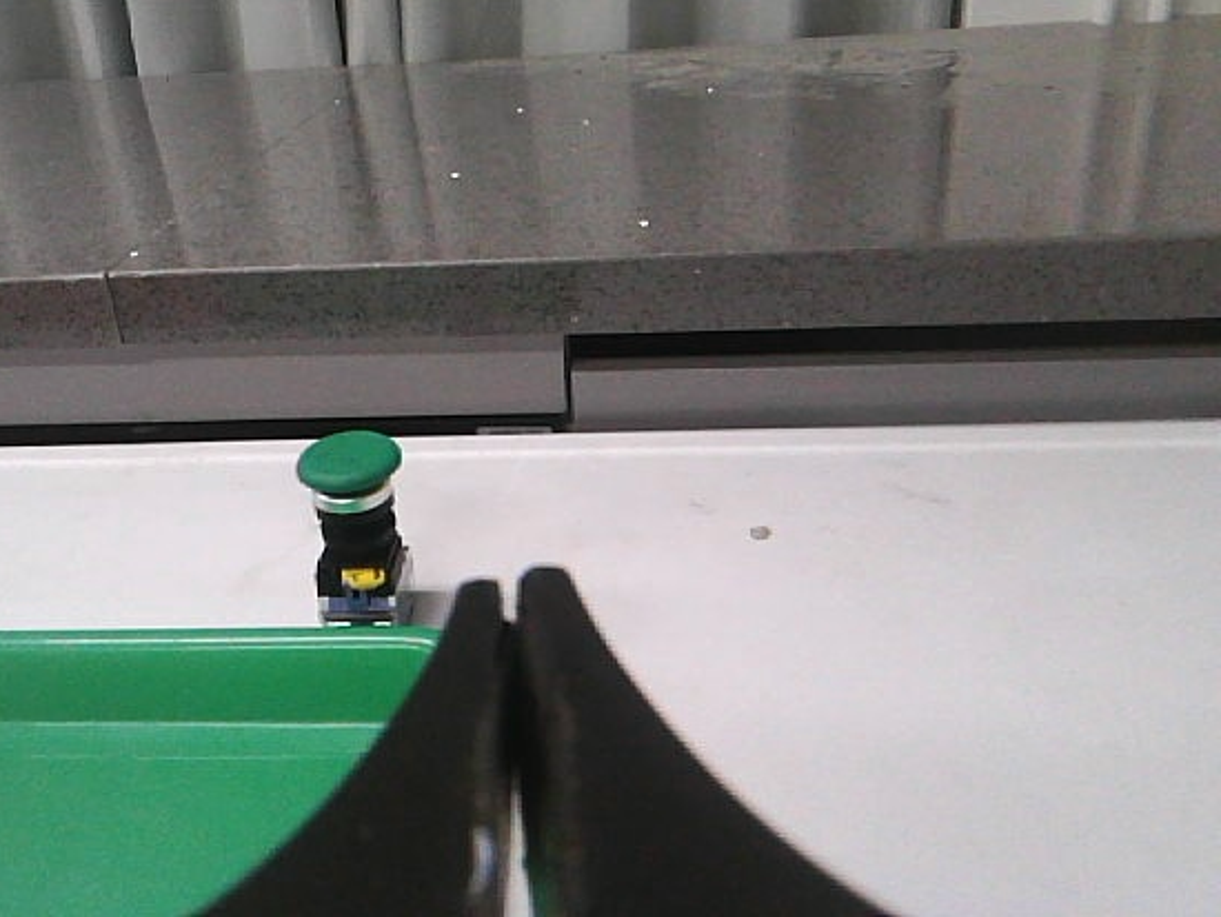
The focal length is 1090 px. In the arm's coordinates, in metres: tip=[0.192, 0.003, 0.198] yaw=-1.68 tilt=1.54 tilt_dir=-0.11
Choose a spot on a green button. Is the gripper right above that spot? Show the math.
Green button: pixel (349, 462)
Spot straight below the gripper: below the image
Error right in the image ≈ -0.067 m
Error up in the image ≈ 0.257 m
Image right, in the arm's axes = (cos(yaw), sin(yaw)) = (cos(-1.68), sin(-1.68)) = (-0.109, -0.994)
Image up, in the arm's axes = (-sin(yaw), cos(yaw)) = (0.994, -0.109)
Move = error right × image right + error up × image up = -0.067 × (-0.109, -0.994) + 0.257 × (0.994, -0.109) = (0.263, 0.039) m
Goal = tip + move = (0.192, 0.003) + (0.263, 0.039) = (0.455, 0.042) m
Distance to move = √(0.263² + 0.039²) = 0.266 m
Lined up (within 0.02 m)? 0.266 ≥ 0.02, so no
